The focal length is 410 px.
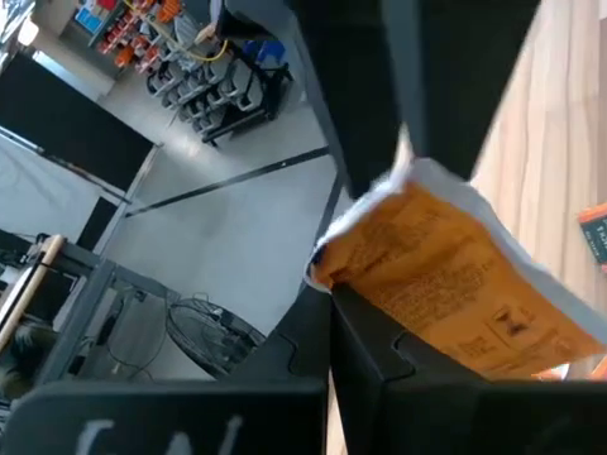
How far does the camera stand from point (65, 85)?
12.939 ft

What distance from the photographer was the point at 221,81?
2.897 m

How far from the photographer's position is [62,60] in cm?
429.7

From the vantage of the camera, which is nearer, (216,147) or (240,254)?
(240,254)

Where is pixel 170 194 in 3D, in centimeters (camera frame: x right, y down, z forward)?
(-129.6, -32.4, 393.7)

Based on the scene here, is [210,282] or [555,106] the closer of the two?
[555,106]

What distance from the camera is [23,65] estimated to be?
146.71 inches

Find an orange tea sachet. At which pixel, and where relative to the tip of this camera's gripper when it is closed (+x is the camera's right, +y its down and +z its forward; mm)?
(459, 285), offset (34, -5, -2)

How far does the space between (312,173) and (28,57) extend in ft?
10.730

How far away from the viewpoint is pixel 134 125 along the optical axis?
4552mm

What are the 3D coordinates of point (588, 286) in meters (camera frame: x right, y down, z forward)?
(0.224, 0.046, 0.326)

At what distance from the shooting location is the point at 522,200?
15.86 inches

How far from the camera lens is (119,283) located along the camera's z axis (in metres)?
2.791

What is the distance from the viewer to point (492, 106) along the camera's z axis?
8.3cm

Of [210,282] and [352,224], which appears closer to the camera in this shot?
[352,224]

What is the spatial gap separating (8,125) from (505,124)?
4342 mm

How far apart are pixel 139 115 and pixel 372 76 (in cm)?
494.6

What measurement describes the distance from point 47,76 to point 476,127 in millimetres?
4744
